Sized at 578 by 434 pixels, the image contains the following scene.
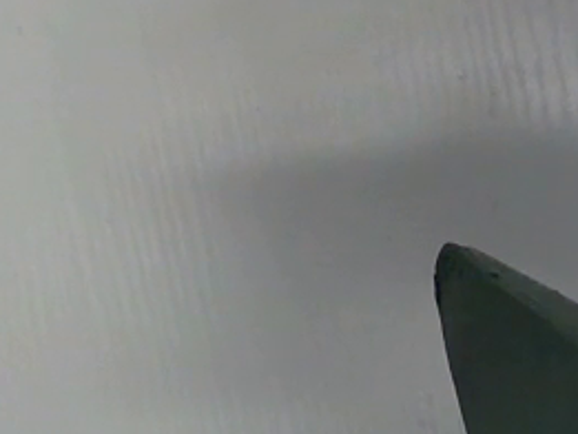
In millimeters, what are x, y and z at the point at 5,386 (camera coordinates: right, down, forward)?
(-92, 55, 274)

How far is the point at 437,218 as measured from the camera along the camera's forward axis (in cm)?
21.5

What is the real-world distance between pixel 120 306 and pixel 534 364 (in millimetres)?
163

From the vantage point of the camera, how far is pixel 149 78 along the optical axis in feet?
0.787

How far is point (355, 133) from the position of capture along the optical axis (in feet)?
0.720

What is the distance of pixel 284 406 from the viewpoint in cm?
23.7

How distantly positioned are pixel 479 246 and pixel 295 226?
1.85 inches

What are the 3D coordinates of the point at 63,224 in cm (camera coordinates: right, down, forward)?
(-6.9, 0.2, 25.8)

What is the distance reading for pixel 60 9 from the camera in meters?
0.248

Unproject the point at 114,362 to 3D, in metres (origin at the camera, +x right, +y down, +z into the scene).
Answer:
(-0.053, 0.043, 0.257)

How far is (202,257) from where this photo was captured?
0.241 metres

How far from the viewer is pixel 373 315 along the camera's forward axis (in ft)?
0.736

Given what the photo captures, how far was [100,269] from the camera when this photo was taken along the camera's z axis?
0.835 feet

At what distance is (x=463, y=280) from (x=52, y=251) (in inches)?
6.18

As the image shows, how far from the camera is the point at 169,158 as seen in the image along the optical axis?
241 mm

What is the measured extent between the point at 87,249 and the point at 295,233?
6.8 centimetres

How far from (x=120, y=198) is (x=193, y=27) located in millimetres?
54
